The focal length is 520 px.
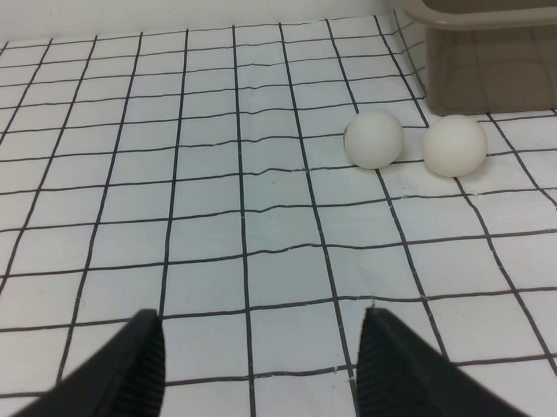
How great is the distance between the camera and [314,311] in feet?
0.921

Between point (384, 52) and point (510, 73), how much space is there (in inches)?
5.58

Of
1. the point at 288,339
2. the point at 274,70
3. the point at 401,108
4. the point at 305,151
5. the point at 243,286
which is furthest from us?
the point at 274,70

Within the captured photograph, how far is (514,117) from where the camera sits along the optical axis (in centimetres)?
40.2

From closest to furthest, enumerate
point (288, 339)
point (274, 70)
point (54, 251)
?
point (288, 339)
point (54, 251)
point (274, 70)

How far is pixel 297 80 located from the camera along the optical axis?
458mm

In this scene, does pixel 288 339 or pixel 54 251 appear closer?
pixel 288 339

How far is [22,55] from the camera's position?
1.680ft

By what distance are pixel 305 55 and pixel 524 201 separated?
24.3 cm

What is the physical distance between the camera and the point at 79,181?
0.368 m

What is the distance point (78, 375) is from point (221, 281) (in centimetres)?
21.3

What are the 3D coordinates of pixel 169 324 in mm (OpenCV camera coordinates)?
(-59, 62, 277)

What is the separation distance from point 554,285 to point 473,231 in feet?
0.169

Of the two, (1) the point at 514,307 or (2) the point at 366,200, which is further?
(2) the point at 366,200

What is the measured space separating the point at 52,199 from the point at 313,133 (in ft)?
0.636

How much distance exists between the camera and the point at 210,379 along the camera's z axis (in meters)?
0.253

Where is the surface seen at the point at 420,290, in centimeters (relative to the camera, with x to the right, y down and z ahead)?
(7.7, 4.5, 28.9)

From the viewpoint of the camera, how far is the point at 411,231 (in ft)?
1.050

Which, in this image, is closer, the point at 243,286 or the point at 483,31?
the point at 243,286

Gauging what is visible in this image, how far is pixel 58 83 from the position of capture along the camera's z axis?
47.2cm

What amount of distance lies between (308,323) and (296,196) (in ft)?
0.328

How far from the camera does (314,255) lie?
30.9 centimetres

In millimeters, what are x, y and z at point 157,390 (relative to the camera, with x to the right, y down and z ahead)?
(-25, 38, 108)
